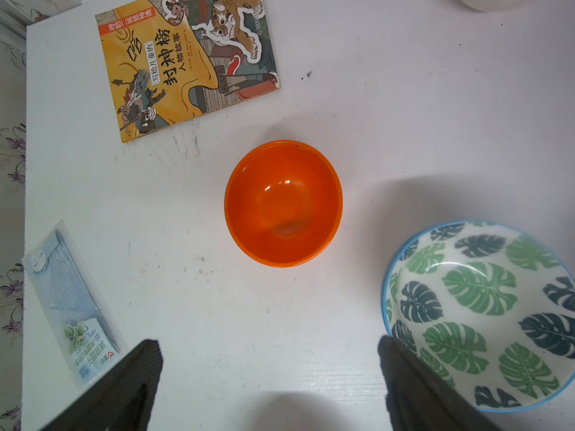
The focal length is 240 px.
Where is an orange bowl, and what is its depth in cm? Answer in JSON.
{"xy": [282, 199], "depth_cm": 27.1}
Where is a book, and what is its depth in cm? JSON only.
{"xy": [189, 57], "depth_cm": 31.9}
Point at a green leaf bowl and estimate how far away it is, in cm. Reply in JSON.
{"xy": [483, 306], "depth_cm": 20.7}
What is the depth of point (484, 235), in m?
0.186
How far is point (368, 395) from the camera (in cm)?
24.2
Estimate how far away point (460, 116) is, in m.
0.248
